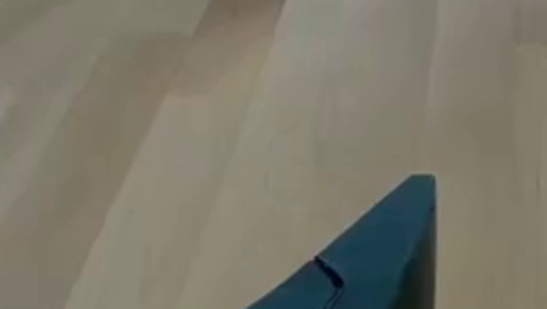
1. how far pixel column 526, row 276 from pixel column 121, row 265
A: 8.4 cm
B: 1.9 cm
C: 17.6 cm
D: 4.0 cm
C: 17.6 cm
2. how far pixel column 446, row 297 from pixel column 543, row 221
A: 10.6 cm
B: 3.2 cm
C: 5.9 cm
C: 5.9 cm
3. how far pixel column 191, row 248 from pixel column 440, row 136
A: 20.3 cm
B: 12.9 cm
B: 12.9 cm
